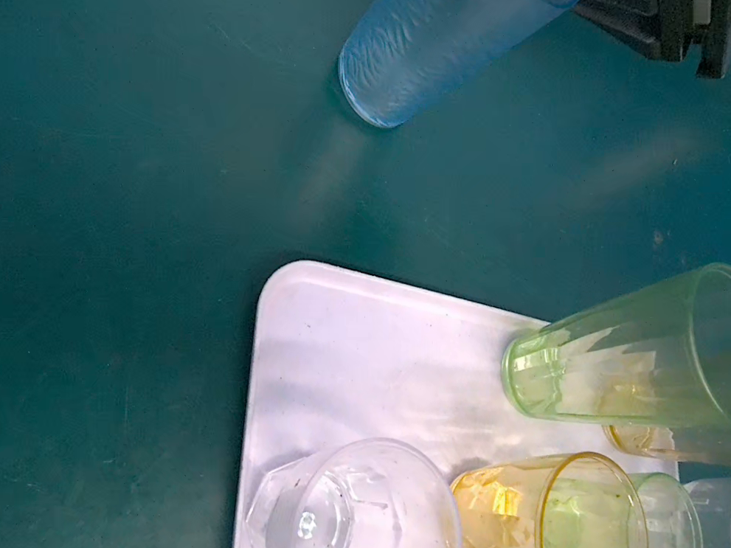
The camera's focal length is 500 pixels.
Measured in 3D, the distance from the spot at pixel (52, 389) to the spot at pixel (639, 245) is 50.2 cm.
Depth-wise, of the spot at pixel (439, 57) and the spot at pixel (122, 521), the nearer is the spot at pixel (122, 521).
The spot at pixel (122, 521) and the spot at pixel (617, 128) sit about 54.0 cm from each other.
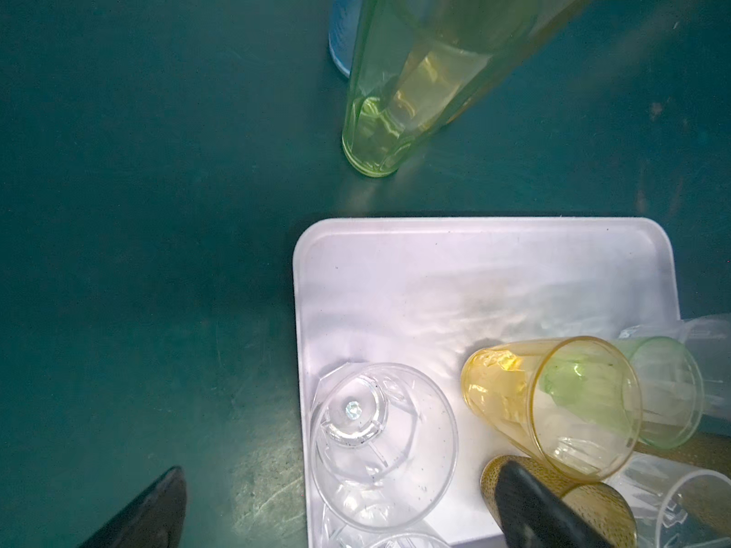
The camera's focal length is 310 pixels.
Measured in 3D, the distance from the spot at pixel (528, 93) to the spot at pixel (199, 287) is 35.8 cm.
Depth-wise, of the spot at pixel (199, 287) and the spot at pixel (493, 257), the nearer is the spot at pixel (199, 287).
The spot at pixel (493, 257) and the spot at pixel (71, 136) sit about 35.4 cm from each other.
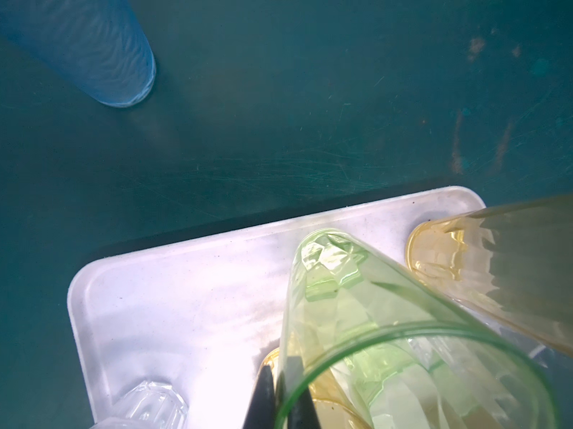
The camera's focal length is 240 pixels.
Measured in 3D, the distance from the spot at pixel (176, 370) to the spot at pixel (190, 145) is 19.0 cm.
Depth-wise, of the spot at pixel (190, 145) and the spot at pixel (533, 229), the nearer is the spot at pixel (533, 229).
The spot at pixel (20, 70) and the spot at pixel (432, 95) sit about 36.6 cm from each other.
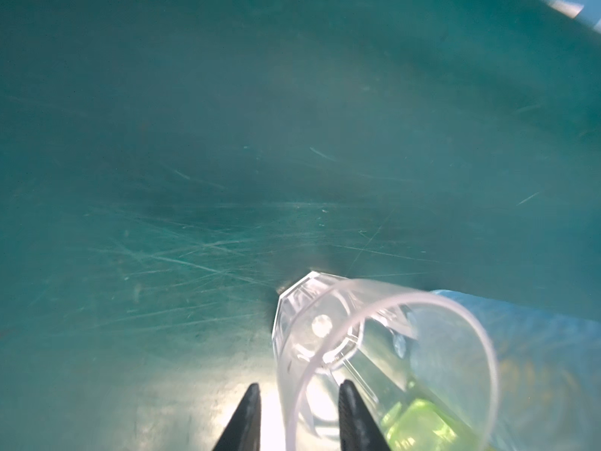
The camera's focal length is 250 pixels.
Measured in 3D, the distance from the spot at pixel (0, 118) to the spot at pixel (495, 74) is 29.7 cm.
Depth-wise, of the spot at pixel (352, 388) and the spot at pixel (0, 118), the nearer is the spot at pixel (352, 388).
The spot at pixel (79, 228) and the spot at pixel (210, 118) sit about 8.7 cm from each other.
